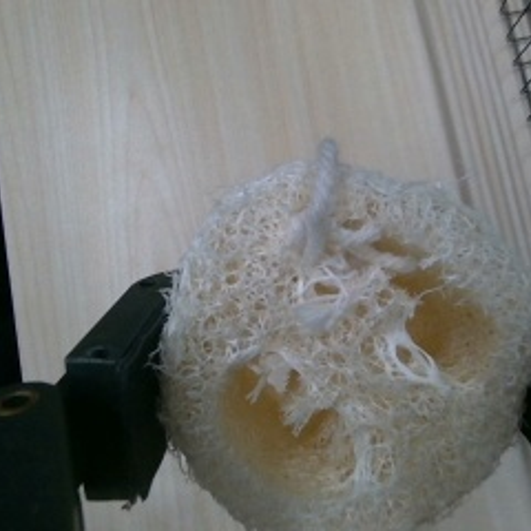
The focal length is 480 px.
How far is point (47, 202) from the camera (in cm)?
22.2
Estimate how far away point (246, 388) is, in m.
0.064
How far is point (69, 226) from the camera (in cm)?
22.0
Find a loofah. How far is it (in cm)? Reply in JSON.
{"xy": [355, 328], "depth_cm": 6.1}
